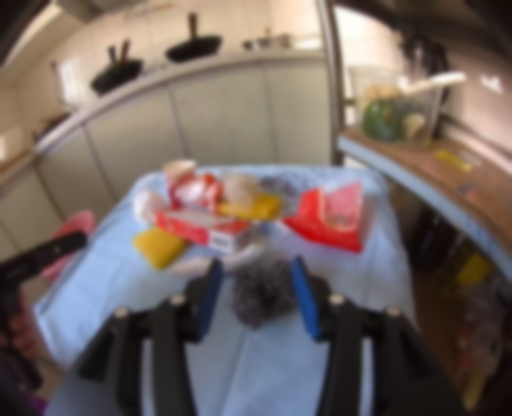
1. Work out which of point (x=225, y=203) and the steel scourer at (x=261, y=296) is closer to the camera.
The steel scourer at (x=261, y=296)
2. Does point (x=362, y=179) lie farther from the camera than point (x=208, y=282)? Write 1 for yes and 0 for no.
1
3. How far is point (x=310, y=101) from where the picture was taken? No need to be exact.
83 cm
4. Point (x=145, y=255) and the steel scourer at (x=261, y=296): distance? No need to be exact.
18 cm
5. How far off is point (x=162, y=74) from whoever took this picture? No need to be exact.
55 cm
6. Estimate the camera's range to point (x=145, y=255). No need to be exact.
23 cm
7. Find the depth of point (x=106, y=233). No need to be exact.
30 cm
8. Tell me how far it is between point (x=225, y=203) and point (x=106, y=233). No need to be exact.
25 cm
